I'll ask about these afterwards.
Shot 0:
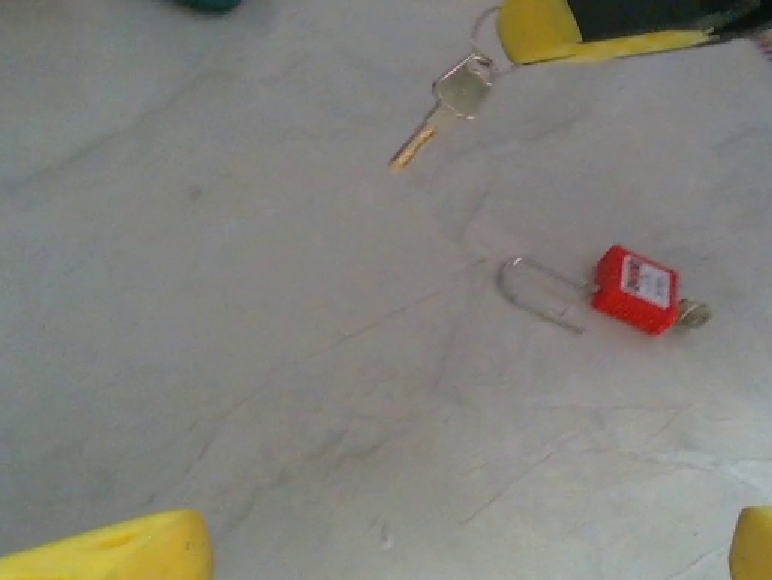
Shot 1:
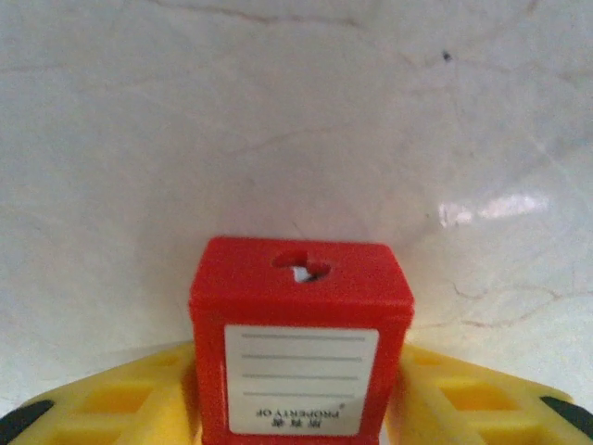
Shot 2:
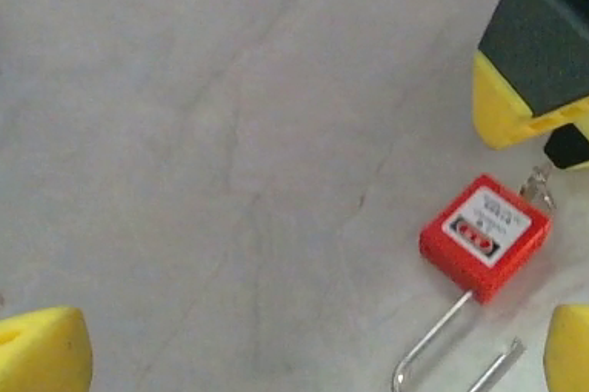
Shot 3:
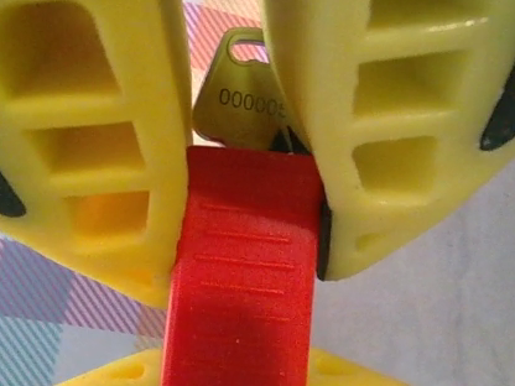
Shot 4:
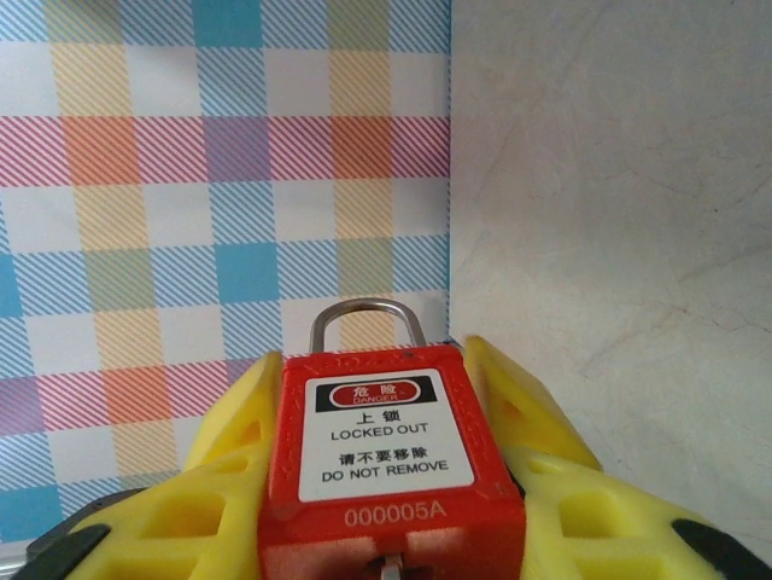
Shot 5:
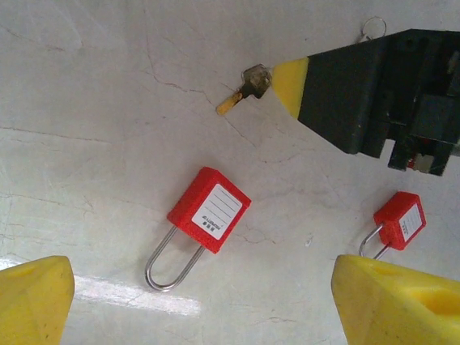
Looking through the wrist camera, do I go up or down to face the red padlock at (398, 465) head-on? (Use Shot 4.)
Up.

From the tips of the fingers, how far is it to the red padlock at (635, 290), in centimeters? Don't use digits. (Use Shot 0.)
Twenty-seven centimetres.

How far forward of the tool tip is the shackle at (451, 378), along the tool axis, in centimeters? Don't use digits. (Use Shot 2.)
Ten centimetres.

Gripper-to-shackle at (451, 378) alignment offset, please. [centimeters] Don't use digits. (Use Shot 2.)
Right: six centimetres, then down: thirteen centimetres.

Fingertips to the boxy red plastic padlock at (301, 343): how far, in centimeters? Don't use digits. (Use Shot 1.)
Three centimetres.

